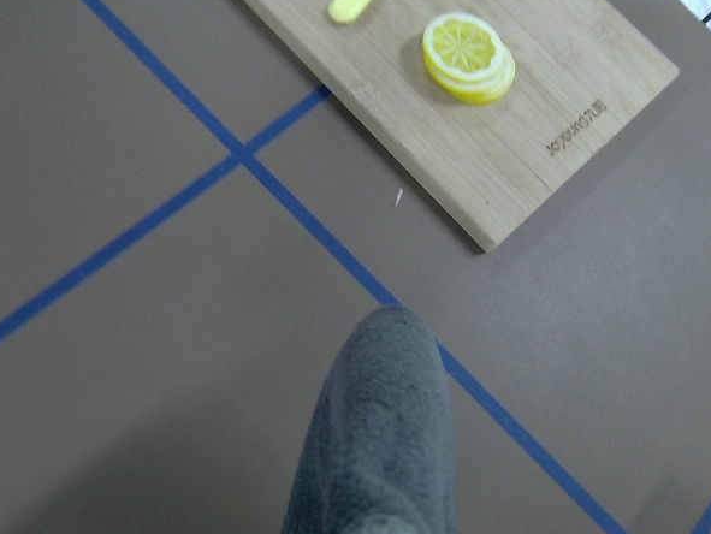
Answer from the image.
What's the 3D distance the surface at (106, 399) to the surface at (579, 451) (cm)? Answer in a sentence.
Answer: They're about 27.8 centimeters apart.
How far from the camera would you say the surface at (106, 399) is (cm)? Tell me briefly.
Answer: Roughly 29.7 centimeters.
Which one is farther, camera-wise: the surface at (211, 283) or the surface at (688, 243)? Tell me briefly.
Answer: Probably the surface at (688, 243).
